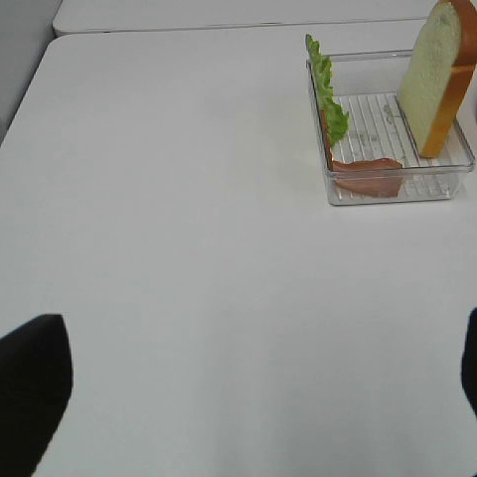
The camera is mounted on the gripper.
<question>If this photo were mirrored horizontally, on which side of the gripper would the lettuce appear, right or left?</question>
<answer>left</answer>
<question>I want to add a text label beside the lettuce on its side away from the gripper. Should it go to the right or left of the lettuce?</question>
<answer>right</answer>
